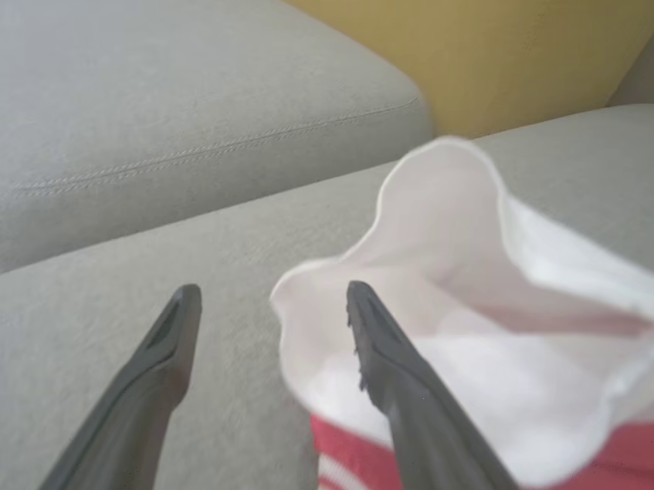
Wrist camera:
For the log: distance between the point at (x=610, y=160) and the point at (x=244, y=428)? Give it in cm.
Answer:
37 cm
what depth is the point at (x=83, y=350) at
Give it in cm.
Answer:
16 cm
Estimate the real-world distance between the point at (x=90, y=468) and the point at (x=248, y=489). Give it in cm.
Answer:
9 cm
For this image, is the point at (x=462, y=6) less than 30 cm away from the camera? Answer yes or no.
Answer:
No
Length of the straight line joining the point at (x=401, y=376) and the point at (x=83, y=350)? Give it in cm.
Answer:
15 cm
